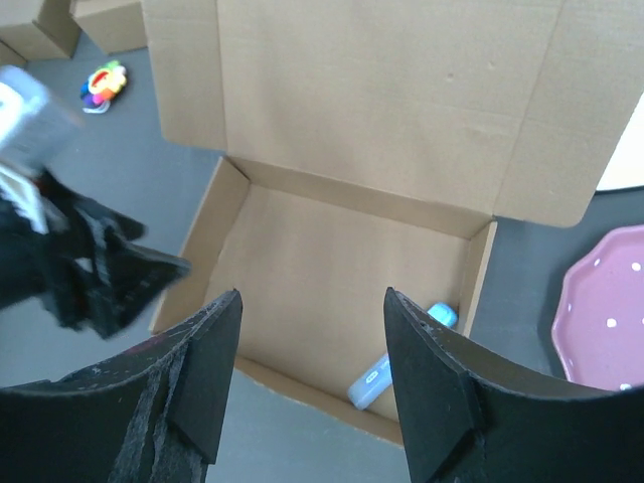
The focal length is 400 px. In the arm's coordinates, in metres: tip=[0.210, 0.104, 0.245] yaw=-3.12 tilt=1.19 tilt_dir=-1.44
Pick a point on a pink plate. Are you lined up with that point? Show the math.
Pink plate: pixel (604, 323)
Where the gripper would land if it went straight down: (379, 341)
Error right in the picture ≈ 0.182 m
Error up in the picture ≈ 0.009 m
Picture right, in the arm's axes = (cos(yaw), sin(yaw)) = (cos(-3.12), sin(-3.12)) = (-1.000, -0.022)
Picture up, in the arm's axes = (-sin(yaw), cos(yaw)) = (0.022, -1.000)
Move = error right * picture right + error up * picture up = 0.182 * (-1.000, -0.022) + 0.009 * (0.022, -1.000) = (-0.182, -0.013) m
New position = tip + move = (0.210, 0.104) + (-0.182, -0.013) = (0.028, 0.091) m
Length of the move = sqrt((-0.182)^2 + (-0.013)^2) = 0.182 m
Lined up (within 0.02 m)? 0.182 >= 0.02, so no
